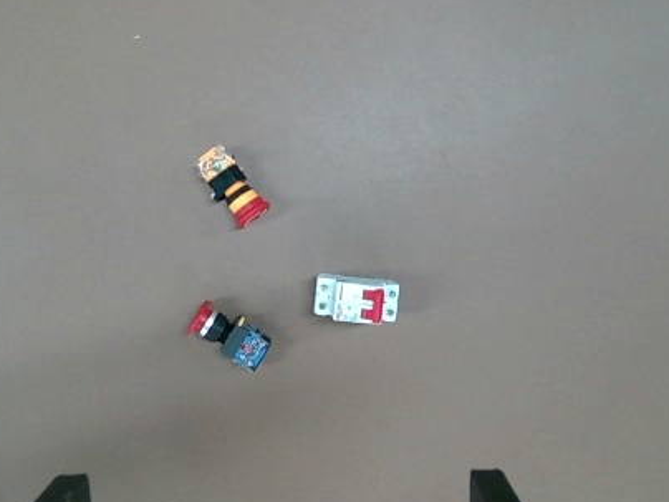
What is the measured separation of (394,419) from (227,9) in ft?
1.455

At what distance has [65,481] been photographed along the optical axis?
141 millimetres

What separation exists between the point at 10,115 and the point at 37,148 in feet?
0.135

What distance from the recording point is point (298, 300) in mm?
646

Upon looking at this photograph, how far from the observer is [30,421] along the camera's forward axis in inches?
25.49

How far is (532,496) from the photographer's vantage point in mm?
670

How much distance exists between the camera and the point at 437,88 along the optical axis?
2.081 feet

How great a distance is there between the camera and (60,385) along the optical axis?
0.645m

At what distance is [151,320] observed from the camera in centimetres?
64.3

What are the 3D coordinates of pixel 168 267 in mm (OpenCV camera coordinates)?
(-167, 17, 640)

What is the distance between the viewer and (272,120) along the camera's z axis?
2.073 ft

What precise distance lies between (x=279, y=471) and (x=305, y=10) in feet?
1.523

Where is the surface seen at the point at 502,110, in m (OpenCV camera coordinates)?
(0.167, -0.140, 0.638)

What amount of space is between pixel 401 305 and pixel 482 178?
0.151 meters

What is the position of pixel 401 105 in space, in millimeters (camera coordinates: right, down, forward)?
(66, -144, 635)

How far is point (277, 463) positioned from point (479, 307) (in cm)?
26.1

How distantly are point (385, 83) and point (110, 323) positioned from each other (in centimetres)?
36.5

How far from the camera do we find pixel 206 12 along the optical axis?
62.2 cm
